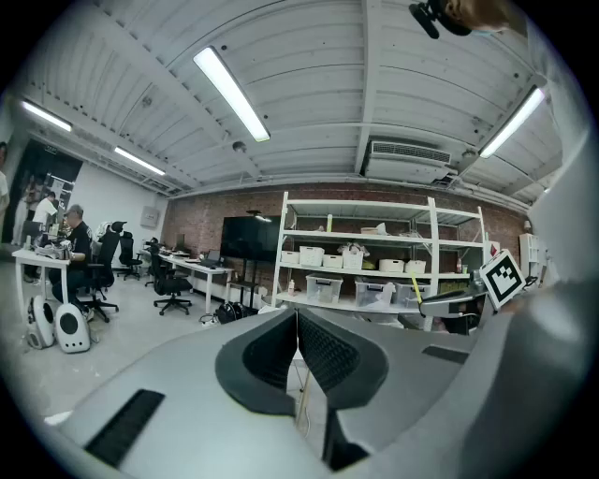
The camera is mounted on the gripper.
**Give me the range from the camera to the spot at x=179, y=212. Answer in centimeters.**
354.6 cm.

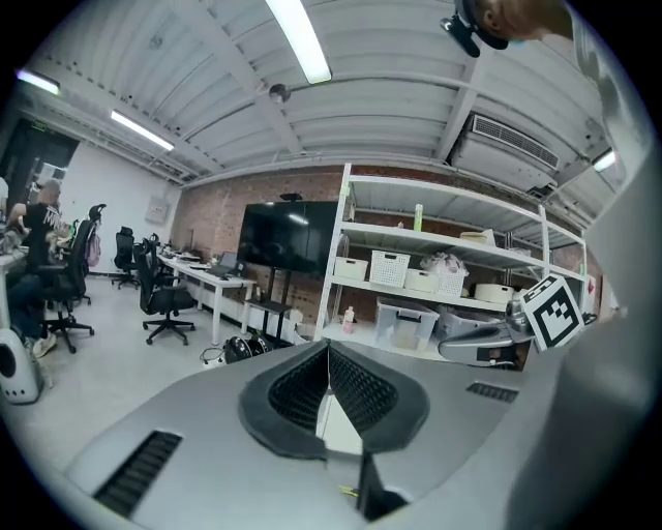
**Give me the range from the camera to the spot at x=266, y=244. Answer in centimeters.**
160.2 cm.

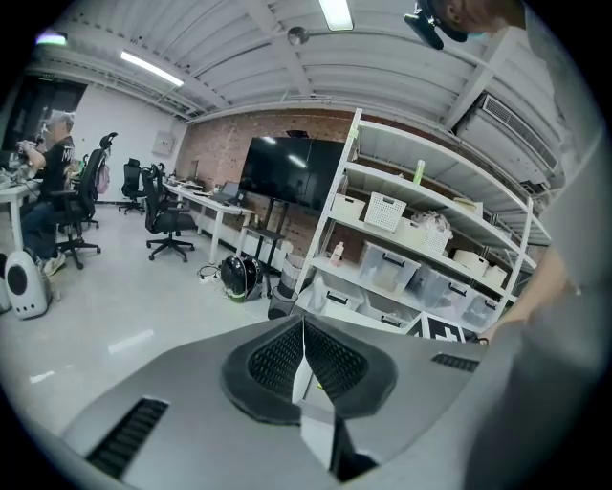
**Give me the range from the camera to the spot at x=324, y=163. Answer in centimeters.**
126.5 cm.

